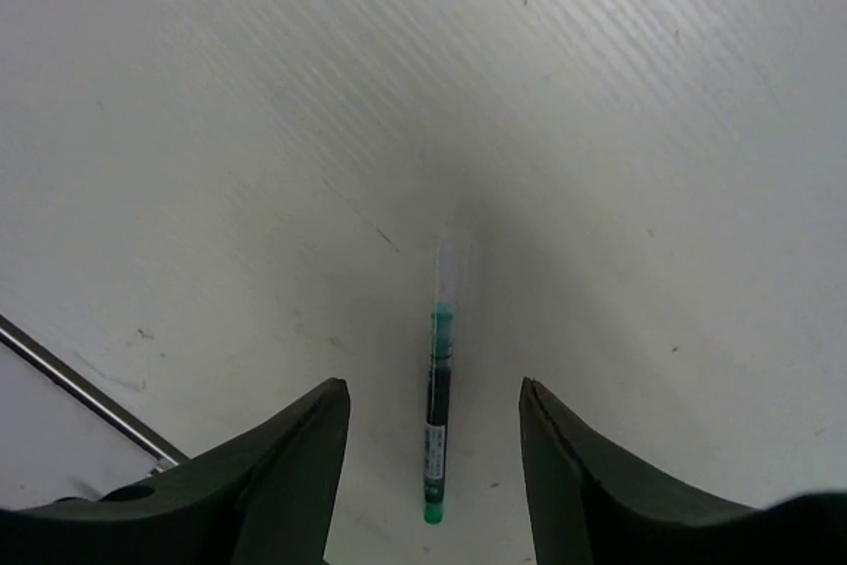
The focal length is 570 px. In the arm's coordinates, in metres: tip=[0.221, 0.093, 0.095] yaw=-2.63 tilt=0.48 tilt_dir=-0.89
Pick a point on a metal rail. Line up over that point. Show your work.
Metal rail: at (82, 394)
Spot straight below the gripper: (460, 286)
Offset right in the picture ≈ -0.178 m
Offset up in the picture ≈ -0.060 m
Picture right, in the arm's axes = (cos(yaw), sin(yaw)) = (cos(-2.63), sin(-2.63)) = (-0.872, -0.490)
Picture up, in the arm's axes = (-sin(yaw), cos(yaw)) = (0.490, -0.872)
Move = offset right × picture right + offset up × picture up = -0.178 × (-0.872, -0.490) + (-0.060) × (0.490, -0.872) = (0.126, 0.140) m
Goal = tip + move = (0.221, 0.093) + (0.126, 0.140) = (0.347, 0.233) m
Distance to move = √(0.126² + 0.140²) = 0.188 m
Lined up to begin with (within 0.02 m)? 0.188 ≥ 0.02, so no
